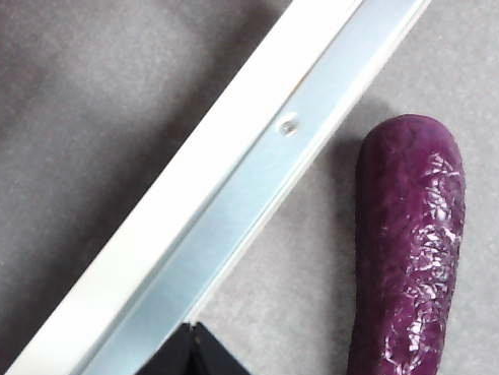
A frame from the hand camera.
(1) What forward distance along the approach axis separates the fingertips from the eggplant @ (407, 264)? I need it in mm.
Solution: approx. 70 millimeters
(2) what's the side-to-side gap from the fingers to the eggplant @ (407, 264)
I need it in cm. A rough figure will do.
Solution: 9 centimeters to the right
